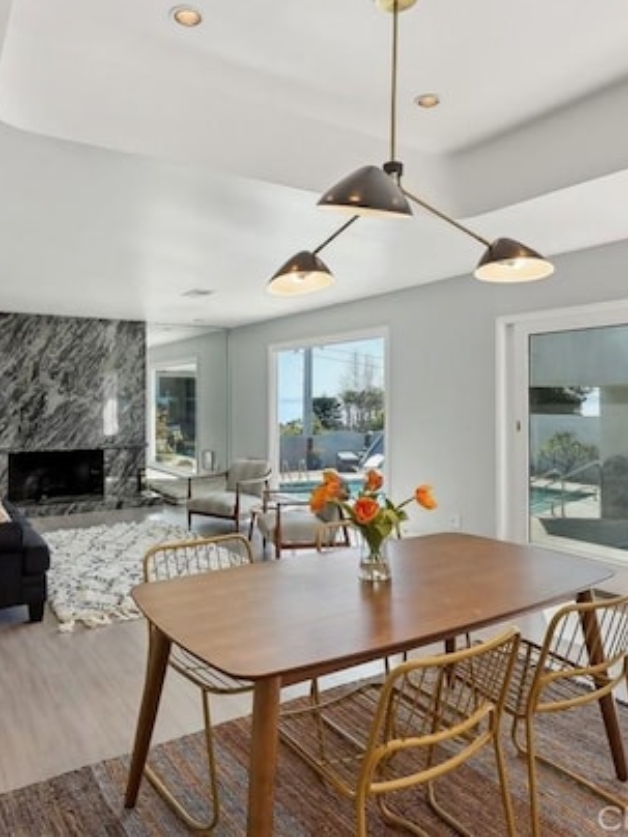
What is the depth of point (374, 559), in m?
2.17
